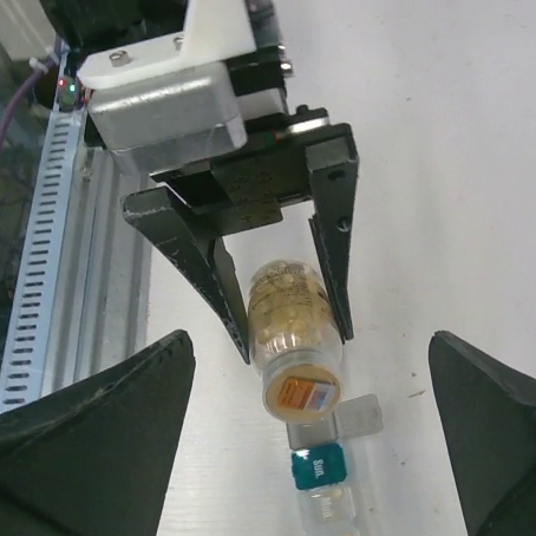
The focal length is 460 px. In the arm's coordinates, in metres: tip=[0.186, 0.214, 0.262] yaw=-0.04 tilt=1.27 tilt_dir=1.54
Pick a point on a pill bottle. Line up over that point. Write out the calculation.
Pill bottle: at (295, 339)
Spot straight below the gripper: (316, 382)
Gap right in the image ~ -0.010 m
Gap up in the image ~ 0.023 m
Image right, in the arm's axes = (cos(yaw), sin(yaw)) = (cos(-0.04), sin(-0.04)) = (0.999, -0.040)
Image up, in the arm's axes = (-sin(yaw), cos(yaw)) = (0.040, 0.999)
Move = gap right * image right + gap up * image up = -0.010 * (0.999, -0.040) + 0.023 * (0.040, 0.999) = (-0.009, 0.023) m
New position = tip + move = (0.186, 0.214) + (-0.009, 0.023) = (0.177, 0.237) m
Length of the move = sqrt((-0.009)**2 + 0.023**2) = 0.025 m
Already lined up (within 0.02 m)? 0.025 >= 0.02, so no
